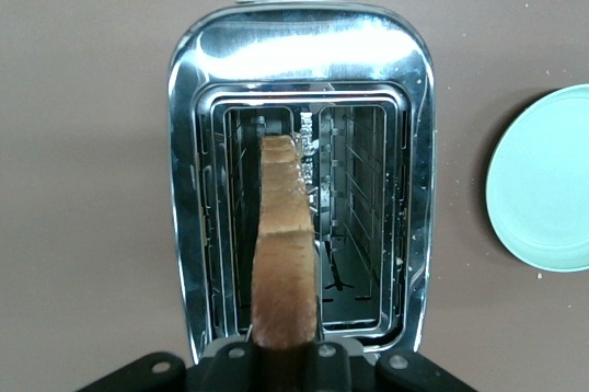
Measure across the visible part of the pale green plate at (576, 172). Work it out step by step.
True span ≈ 19.7 cm
Opposite edges: (574, 87), (574, 271)
Span in the image = 271 − 87 = 184 px
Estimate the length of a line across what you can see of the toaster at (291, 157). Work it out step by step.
True span ≈ 14.7 cm
Opposite edges: (171, 162), (435, 153)
Span in the image = √((435 − 171)² + (162 − 153)²) = 264 px
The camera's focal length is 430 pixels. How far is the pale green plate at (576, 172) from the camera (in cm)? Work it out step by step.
Depth = focal length × true span ÷ span in the image = 430 × 19.7 ÷ 184 = 46.0 cm
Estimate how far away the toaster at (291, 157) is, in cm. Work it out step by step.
Depth = focal length × true span ÷ span in the image = 430 × 14.7 ÷ 264 = 23.9 cm
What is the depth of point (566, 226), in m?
0.457
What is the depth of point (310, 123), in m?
0.232
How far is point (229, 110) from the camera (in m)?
0.227
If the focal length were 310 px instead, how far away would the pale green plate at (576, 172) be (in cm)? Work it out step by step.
Depth = focal length × true span ÷ span in the image = 310 × 19.7 ÷ 184 = 33.2 cm
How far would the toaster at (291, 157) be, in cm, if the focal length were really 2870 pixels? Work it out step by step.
Depth = focal length × true span ÷ span in the image = 2870 × 14.7 ÷ 264 = 159.8 cm
